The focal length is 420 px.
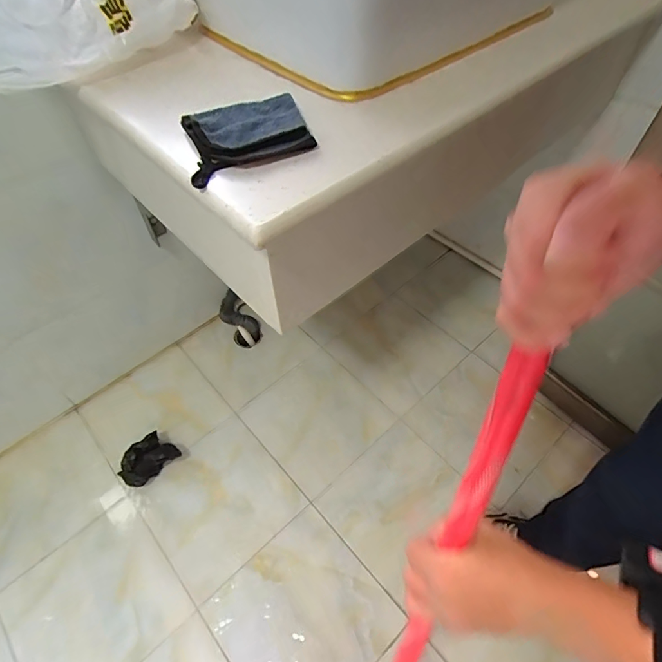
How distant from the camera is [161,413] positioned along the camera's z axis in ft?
3.485

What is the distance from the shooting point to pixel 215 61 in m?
0.579

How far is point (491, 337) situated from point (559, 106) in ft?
2.007

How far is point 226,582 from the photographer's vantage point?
2.858 feet

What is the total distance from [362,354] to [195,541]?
628 millimetres

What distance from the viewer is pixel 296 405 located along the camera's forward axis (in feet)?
3.655

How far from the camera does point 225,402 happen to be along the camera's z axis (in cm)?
110.6

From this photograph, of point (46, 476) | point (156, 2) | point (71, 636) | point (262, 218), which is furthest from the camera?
point (46, 476)

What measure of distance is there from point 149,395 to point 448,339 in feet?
2.723

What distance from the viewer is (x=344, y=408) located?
110.1 centimetres

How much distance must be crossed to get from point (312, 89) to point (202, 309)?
81.3cm

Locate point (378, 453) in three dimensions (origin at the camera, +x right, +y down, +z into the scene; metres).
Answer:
(0.113, 0.291, 1.014)

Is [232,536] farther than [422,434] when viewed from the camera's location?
No

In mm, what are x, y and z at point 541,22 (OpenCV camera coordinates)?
(324, -475, 654)

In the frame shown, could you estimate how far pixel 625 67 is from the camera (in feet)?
2.789

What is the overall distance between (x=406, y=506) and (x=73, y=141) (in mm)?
919

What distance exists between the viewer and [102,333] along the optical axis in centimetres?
104.9

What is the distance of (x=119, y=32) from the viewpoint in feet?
1.683

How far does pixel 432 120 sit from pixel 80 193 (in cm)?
61.3

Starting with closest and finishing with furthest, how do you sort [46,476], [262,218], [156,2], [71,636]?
[262,218], [156,2], [71,636], [46,476]

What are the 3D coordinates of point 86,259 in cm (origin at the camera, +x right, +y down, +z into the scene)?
(-51.2, -14.9, 89.0)

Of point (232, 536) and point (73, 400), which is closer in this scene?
point (232, 536)
